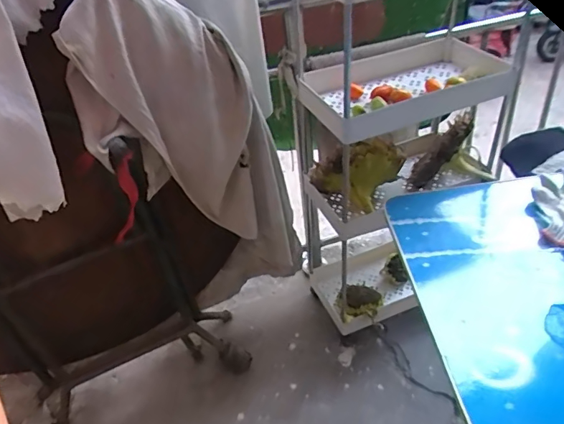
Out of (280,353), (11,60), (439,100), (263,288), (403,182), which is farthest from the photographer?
(263,288)

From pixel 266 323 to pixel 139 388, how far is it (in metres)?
0.375

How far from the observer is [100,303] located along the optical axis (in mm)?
1112

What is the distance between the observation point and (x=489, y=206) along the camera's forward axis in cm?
82.1

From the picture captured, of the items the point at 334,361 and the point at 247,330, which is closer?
the point at 334,361

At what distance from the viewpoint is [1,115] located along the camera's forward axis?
66.5cm

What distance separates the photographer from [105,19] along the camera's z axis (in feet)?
2.363

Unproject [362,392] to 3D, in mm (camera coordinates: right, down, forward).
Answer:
(195, 436, 1121)

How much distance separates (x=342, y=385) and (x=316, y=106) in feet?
2.228

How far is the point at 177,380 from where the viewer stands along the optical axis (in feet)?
4.086

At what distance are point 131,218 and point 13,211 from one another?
0.702 feet

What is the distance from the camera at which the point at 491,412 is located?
22.32 inches

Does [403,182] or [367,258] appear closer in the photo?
[403,182]

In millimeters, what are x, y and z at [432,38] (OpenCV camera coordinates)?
(335, -386, 1033)

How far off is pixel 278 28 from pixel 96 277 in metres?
0.716

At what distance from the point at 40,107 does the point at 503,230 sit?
2.523 feet

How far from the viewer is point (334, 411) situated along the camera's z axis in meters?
1.099

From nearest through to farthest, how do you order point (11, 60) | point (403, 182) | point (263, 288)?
point (11, 60) < point (403, 182) < point (263, 288)

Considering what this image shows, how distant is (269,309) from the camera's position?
4.470 ft

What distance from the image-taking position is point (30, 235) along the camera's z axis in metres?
0.850

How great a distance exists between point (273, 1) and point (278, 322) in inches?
32.54

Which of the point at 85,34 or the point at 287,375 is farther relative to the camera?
the point at 287,375

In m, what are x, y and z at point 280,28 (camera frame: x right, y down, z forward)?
(-0.002, -0.401, 1.015)
